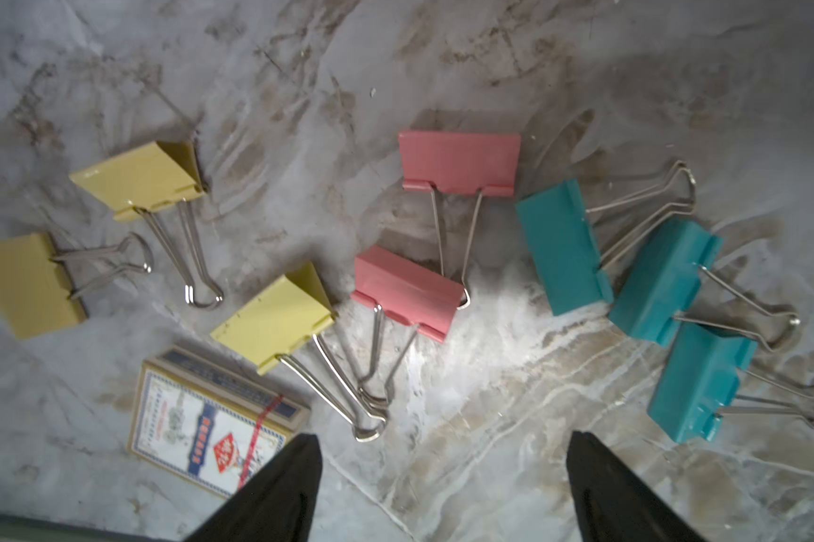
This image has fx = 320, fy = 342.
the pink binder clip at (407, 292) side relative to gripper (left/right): Left.
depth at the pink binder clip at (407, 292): 14.8 cm.
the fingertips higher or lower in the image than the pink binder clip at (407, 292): Lower.
